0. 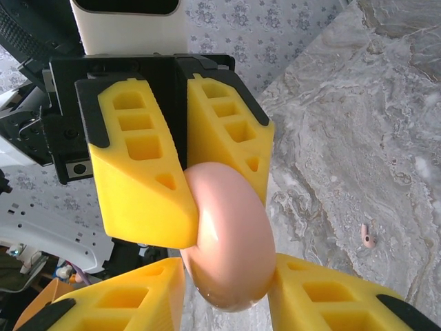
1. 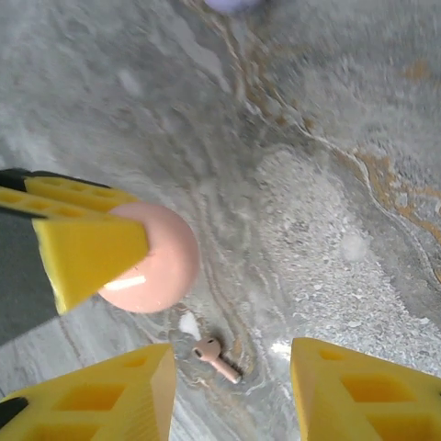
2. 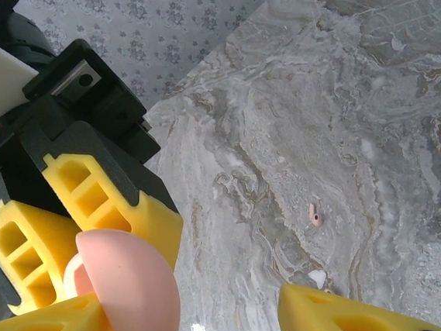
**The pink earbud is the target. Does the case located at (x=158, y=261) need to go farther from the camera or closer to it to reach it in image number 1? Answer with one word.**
farther

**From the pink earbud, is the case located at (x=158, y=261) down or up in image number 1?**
up

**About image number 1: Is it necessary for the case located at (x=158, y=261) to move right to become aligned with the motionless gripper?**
yes

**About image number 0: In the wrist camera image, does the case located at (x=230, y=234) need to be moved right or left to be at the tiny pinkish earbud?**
right

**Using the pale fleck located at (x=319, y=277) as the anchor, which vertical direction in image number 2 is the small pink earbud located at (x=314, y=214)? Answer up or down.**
up

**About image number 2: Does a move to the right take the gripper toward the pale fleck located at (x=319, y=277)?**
yes

